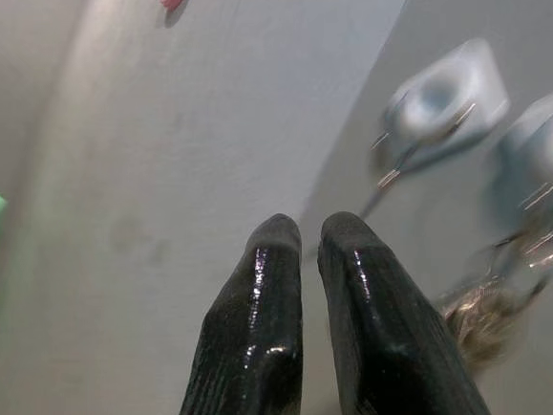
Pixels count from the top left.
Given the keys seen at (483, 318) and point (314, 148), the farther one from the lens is point (314, 148).
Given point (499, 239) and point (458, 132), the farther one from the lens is point (458, 132).
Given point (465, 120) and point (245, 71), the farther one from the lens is point (245, 71).
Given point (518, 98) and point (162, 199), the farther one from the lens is point (162, 199).
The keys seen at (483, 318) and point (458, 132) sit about 75 millimeters from each other.
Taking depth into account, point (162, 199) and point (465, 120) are 302 millimeters apart.
